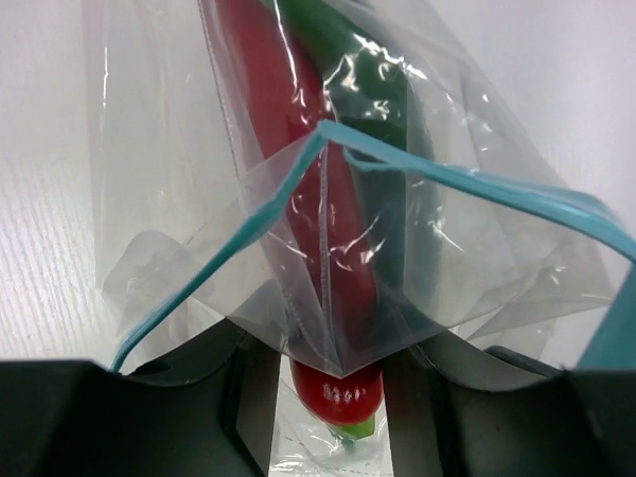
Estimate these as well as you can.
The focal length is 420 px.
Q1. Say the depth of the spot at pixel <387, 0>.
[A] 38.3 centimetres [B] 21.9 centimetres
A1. [B] 21.9 centimetres

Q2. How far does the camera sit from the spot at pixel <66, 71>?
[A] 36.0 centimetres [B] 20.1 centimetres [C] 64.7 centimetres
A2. [B] 20.1 centimetres

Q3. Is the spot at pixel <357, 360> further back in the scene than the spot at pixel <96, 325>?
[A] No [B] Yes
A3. [A] No

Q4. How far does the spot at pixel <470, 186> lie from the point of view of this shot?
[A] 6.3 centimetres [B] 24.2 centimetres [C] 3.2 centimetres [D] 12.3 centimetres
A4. [B] 24.2 centimetres

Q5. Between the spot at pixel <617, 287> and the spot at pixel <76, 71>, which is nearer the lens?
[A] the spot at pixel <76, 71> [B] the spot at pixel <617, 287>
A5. [A] the spot at pixel <76, 71>

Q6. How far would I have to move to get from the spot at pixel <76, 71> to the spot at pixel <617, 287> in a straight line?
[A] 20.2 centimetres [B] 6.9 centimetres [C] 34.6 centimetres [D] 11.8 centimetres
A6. [C] 34.6 centimetres

